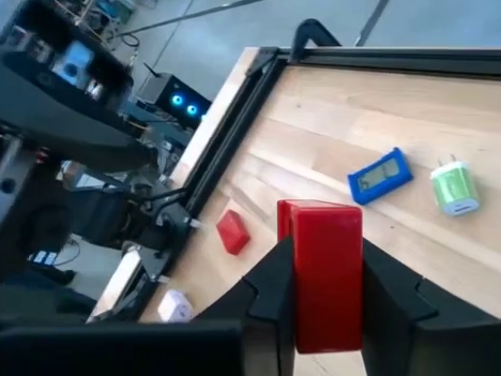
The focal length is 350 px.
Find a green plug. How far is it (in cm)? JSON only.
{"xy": [453, 184], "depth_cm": 28.1}
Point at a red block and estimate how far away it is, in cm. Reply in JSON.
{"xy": [320, 272], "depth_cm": 8.3}
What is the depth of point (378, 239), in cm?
34.1
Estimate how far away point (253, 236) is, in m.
0.474
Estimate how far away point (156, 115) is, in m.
2.319
